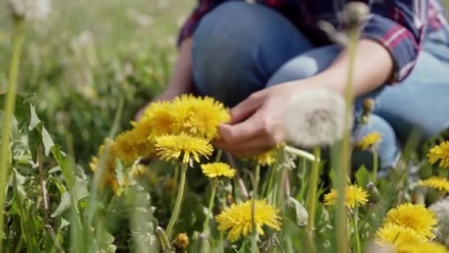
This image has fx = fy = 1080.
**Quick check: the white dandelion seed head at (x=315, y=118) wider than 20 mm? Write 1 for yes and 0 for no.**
1

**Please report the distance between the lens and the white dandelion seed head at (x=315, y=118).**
886 mm, roughly.

